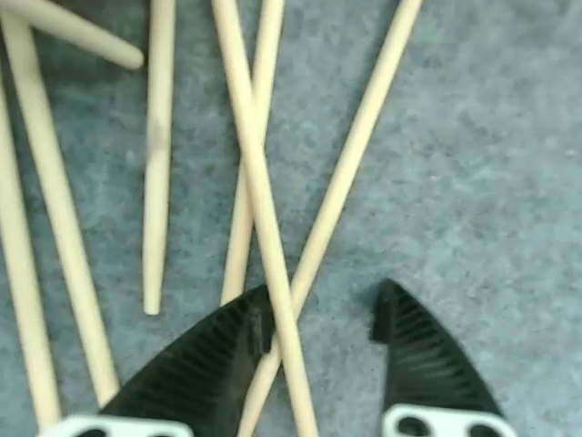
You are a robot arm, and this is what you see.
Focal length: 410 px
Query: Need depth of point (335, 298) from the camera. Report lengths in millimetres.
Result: roughly 119 mm
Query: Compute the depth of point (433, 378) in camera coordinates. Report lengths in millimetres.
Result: roughly 86 mm
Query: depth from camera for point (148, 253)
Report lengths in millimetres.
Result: roughly 107 mm
